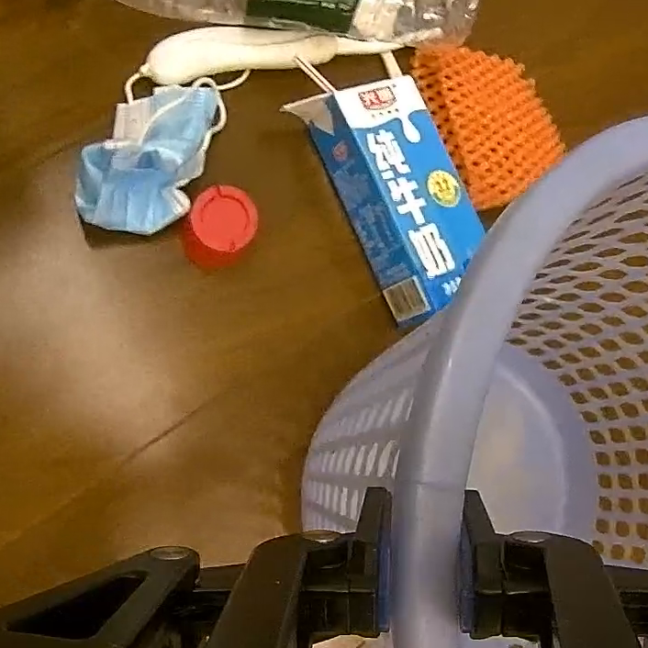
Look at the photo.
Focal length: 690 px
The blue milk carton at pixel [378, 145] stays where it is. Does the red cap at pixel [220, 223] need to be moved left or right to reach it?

Right.

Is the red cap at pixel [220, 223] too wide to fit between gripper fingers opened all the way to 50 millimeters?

No.

